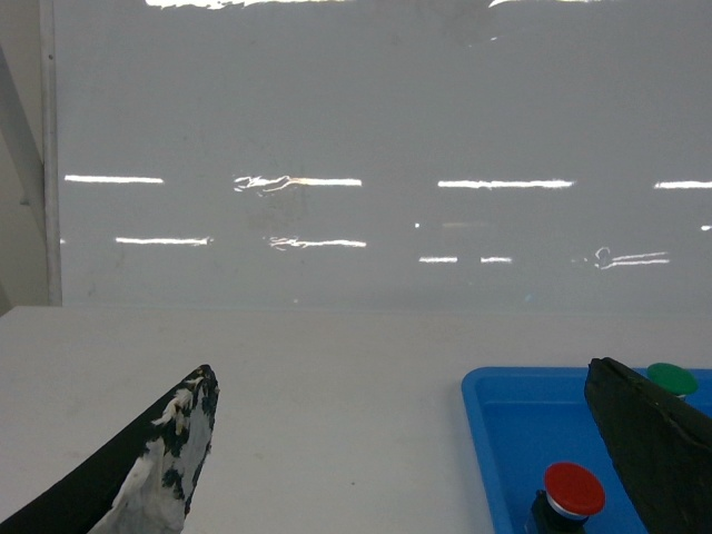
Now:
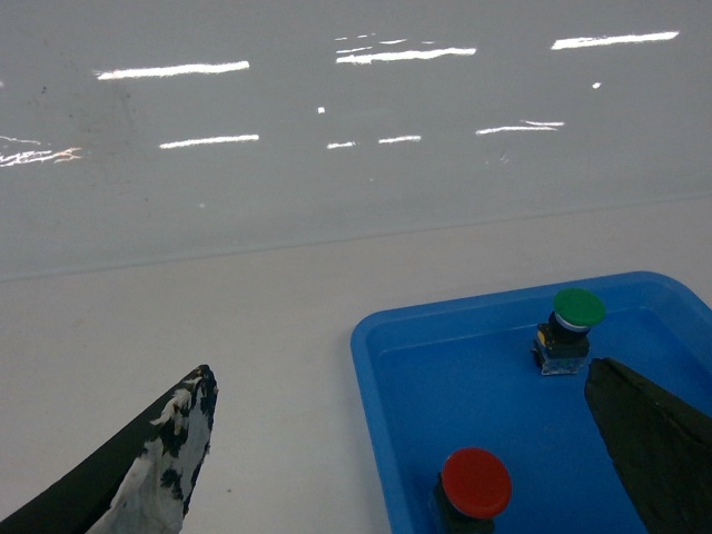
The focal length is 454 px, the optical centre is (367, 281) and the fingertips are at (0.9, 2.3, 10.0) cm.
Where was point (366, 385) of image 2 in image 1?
[474, 420]
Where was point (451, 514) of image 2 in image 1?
[548, 521]
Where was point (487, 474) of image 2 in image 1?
[584, 483]
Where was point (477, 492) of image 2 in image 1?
[575, 494]
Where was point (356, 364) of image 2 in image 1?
[466, 403]
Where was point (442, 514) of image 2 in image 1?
[540, 523]
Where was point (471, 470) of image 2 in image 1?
[568, 477]
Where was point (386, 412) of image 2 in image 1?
[490, 445]
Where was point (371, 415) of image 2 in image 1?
[478, 443]
